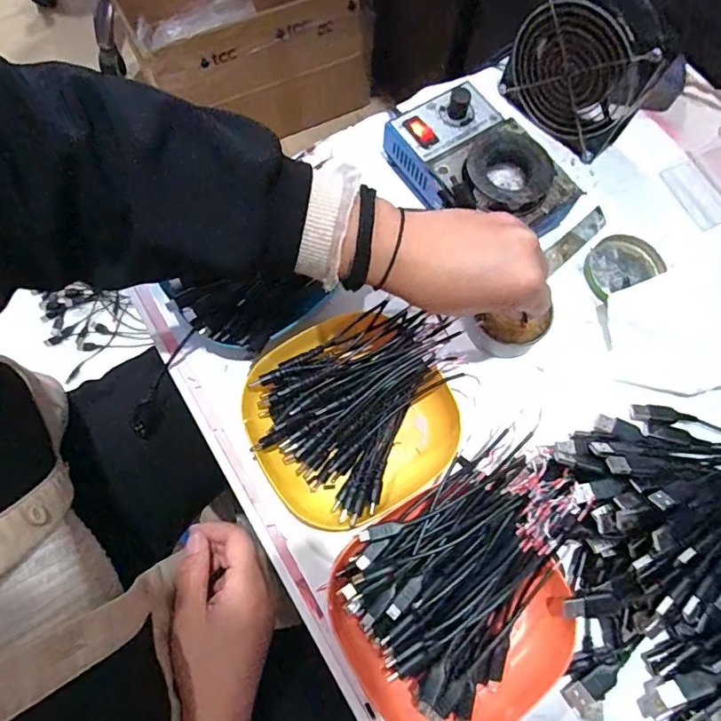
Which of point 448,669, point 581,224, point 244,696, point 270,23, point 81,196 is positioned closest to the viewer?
point 81,196

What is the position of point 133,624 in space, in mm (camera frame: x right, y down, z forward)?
(-125, 145, 276)

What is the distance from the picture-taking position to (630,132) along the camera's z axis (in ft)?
1.581

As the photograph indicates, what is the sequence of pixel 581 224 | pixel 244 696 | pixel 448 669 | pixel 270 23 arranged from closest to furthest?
pixel 448 669, pixel 244 696, pixel 581 224, pixel 270 23

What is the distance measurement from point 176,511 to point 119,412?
10.9cm

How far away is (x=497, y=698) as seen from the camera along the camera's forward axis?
0.310 m

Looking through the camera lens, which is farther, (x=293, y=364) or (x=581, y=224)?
(x=581, y=224)

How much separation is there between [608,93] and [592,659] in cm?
43.0

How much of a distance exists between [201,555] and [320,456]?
114mm

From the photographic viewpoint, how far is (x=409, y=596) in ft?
1.002

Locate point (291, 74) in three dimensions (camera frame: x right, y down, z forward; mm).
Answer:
(-135, -562, 983)

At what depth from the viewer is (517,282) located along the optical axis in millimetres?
293

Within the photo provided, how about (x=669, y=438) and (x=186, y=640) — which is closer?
(x=186, y=640)

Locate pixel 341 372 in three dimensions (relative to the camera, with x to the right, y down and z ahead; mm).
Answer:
(-14, 9, 364)

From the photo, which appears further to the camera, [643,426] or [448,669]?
[643,426]

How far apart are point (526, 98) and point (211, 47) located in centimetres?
65.9

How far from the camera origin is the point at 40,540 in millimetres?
253

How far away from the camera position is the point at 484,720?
0.996 ft

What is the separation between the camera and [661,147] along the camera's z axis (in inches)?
18.71

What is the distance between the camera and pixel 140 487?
1.559 ft

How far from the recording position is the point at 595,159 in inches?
18.52

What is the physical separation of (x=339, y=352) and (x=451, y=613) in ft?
0.618

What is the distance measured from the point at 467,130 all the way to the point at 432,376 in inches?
8.69
